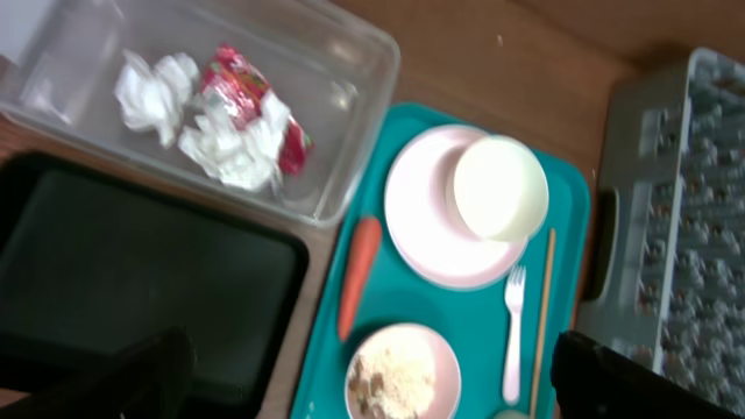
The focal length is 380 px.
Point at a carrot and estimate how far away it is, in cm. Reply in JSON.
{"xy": [368, 232], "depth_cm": 39.8}
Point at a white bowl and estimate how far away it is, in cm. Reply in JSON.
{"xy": [448, 397], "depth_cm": 39.3}
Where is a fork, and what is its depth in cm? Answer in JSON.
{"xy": [516, 281], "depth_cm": 46.0}
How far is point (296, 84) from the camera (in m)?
0.414
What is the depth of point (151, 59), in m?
0.376
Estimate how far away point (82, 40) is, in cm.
36.1
